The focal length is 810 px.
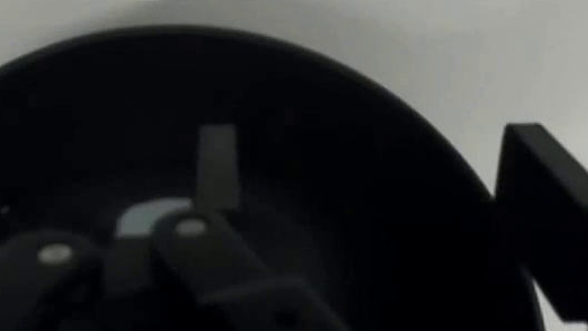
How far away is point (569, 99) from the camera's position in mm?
246

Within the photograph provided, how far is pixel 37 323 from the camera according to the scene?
3.80 inches

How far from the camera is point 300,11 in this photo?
0.232 m

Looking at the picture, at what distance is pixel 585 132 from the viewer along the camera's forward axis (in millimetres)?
248

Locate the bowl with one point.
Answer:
[172,95]

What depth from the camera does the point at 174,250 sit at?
11.1cm

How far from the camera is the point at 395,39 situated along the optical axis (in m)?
0.237

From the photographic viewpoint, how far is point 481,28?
23.9 centimetres

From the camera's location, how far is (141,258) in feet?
0.383
